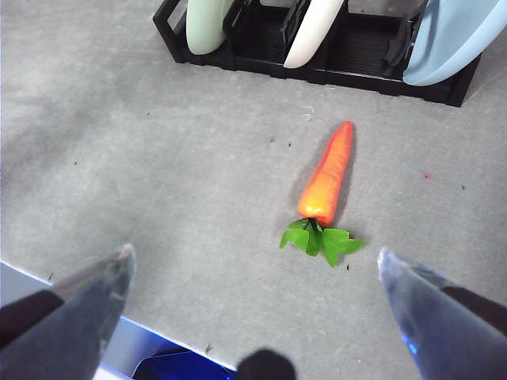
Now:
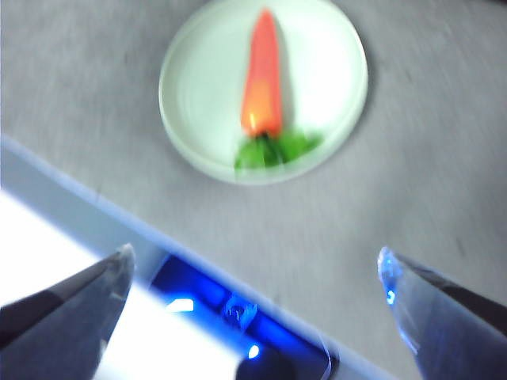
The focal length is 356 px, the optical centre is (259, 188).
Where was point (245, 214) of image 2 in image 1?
[177, 273]
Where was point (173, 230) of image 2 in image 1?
hidden
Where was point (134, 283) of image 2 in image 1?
hidden
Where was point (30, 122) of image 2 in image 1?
out of view
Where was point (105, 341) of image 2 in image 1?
on the gripper
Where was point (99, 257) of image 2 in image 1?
hidden
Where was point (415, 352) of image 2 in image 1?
on the gripper
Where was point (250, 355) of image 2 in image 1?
out of view
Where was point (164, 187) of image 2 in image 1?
hidden
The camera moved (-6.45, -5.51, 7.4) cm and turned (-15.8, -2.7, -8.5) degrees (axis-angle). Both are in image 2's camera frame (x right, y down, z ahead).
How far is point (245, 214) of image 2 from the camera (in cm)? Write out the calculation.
Match in image 1: (177, 273)
Lens distortion: small
Without the rotation = (177, 273) rotated by (15.8, 2.7, 8.5) degrees = (192, 162)
Disparity in x = 192 - 245 = -53 px
Pixels from centre = 192 - 259 = -67 px
Depth = (focal length · move right - pixels from centre · move ahead) / disparity = (356 · (-6.45) - (-67) · 7.4) / (-53) = (-2296.2 - (-495.8)) / (-53) = -1800.4 / (-53) = 34.0 cm
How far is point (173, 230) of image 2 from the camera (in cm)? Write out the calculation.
Match in image 1: hidden, so can't triangulate
Estimated depth ≈ 34.8 cm
